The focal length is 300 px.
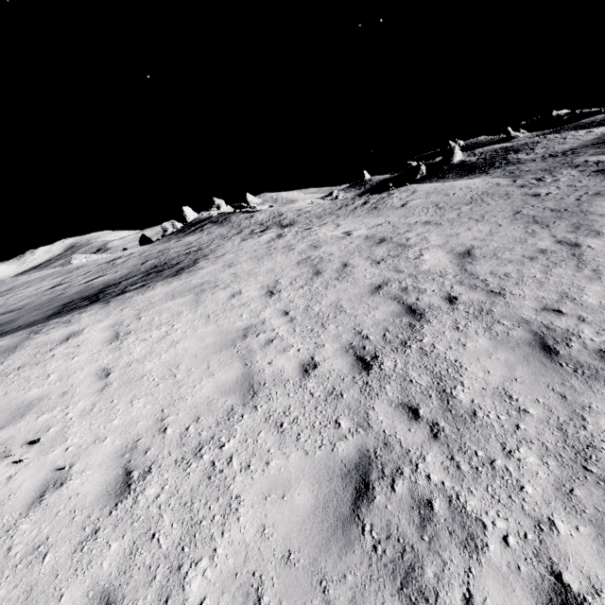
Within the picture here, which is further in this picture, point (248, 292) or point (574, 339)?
point (248, 292)

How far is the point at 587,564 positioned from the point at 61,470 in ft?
20.5

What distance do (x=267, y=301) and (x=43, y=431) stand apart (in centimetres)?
531

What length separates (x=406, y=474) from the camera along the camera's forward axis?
3715mm

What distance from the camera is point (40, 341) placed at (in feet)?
23.6

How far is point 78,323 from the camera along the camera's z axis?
802 centimetres

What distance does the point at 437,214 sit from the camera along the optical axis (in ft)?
57.2

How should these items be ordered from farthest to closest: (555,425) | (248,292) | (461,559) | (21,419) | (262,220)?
(262,220) > (248,292) > (21,419) > (555,425) > (461,559)

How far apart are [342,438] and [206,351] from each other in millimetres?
3594

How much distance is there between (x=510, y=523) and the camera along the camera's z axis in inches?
123

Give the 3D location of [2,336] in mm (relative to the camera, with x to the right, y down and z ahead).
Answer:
(-8147, 911, 8211)

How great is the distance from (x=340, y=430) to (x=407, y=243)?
977 cm

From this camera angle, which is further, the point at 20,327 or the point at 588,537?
the point at 20,327

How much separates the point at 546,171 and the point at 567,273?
19.9m

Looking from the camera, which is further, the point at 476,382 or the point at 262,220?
the point at 262,220

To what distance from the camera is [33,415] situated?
530 centimetres

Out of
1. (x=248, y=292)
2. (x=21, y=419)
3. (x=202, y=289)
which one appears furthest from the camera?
(x=202, y=289)

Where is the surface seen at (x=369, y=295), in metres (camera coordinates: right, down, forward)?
(1.81, -0.19, 8.22)

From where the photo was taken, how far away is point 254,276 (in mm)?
10648

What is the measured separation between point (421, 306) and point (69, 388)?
302 inches

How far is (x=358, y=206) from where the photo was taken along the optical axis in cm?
2616

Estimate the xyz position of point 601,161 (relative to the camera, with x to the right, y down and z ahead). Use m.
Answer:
(20.43, -9.65, 20.66)

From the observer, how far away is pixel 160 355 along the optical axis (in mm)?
6602
